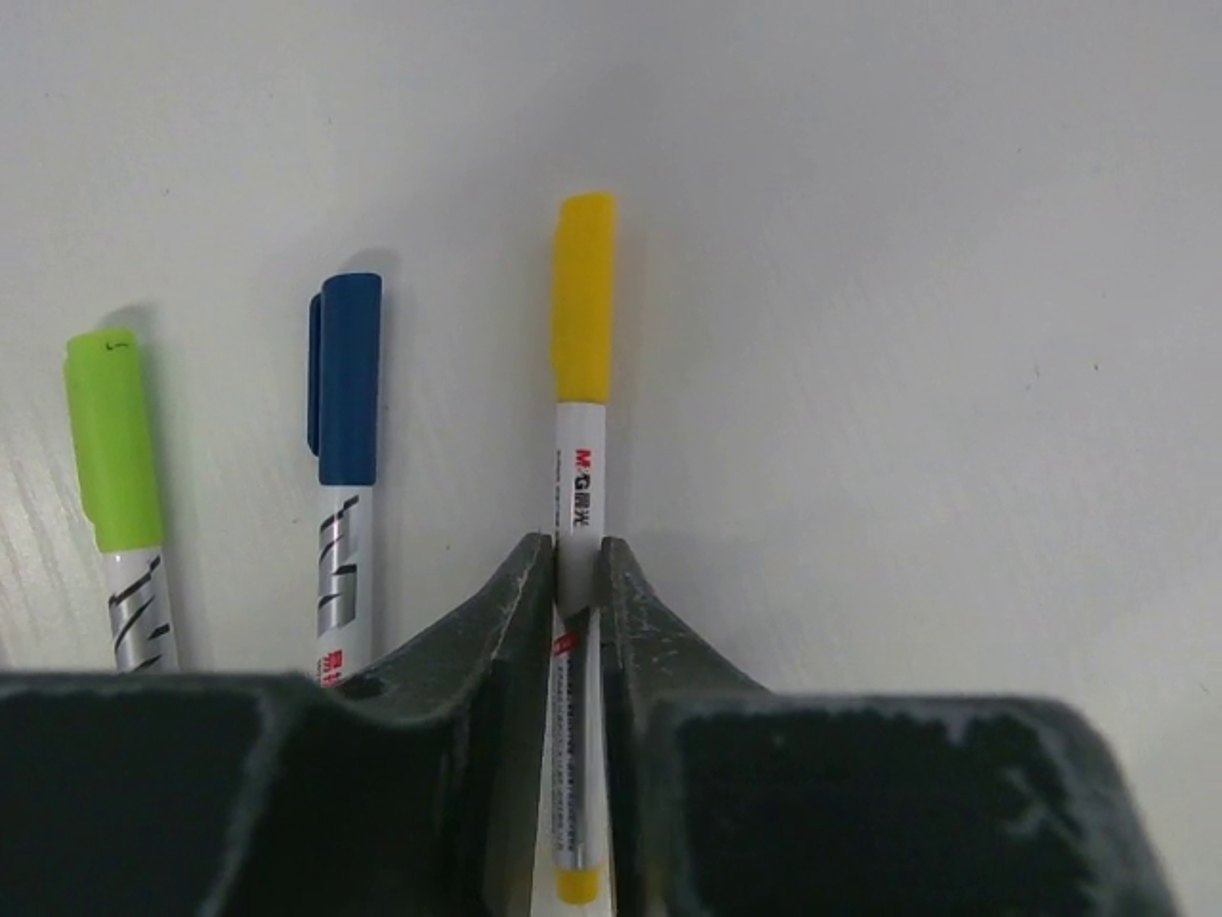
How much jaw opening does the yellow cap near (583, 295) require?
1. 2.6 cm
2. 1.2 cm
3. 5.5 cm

2

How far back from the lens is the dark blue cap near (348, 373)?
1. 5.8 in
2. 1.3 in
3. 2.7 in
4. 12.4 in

1

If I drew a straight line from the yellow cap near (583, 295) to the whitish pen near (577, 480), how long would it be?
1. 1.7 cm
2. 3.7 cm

2

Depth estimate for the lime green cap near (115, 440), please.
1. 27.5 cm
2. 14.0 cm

2

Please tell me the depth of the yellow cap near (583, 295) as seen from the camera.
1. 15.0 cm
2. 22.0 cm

1

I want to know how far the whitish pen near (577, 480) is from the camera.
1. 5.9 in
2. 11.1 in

1

